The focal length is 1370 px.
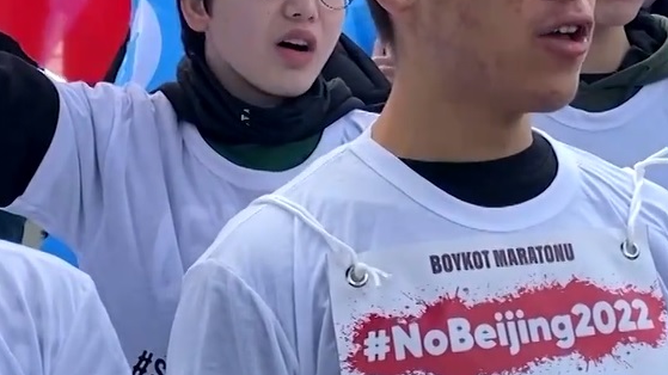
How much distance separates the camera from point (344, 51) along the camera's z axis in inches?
137

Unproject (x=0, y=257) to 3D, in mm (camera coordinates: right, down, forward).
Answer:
(-450, 93, 1920)

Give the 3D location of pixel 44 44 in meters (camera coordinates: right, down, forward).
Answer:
(-0.69, -0.34, 3.34)

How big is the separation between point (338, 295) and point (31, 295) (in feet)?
1.59

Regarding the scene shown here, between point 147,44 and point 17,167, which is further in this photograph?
point 147,44

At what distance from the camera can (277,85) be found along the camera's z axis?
8.90ft

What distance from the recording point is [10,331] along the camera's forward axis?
185cm

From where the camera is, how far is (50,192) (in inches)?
106

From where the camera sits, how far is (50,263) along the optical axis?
1.92 metres

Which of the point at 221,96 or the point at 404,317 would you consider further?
the point at 221,96

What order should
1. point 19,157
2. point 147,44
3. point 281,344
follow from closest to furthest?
point 281,344
point 19,157
point 147,44

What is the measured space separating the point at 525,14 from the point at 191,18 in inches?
52.1

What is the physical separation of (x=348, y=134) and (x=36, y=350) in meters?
1.10

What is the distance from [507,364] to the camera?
1.65 meters

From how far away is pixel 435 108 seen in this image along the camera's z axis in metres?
1.71

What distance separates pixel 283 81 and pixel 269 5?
0.50ft

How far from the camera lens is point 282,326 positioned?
162 cm

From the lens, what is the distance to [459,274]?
165 cm

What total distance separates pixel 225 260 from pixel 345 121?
126cm

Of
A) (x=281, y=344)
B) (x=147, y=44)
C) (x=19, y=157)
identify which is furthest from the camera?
(x=147, y=44)

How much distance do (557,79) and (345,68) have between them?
1.69 m

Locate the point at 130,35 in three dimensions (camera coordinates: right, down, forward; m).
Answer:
(-0.70, -0.53, 4.78)

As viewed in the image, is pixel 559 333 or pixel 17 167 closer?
pixel 559 333
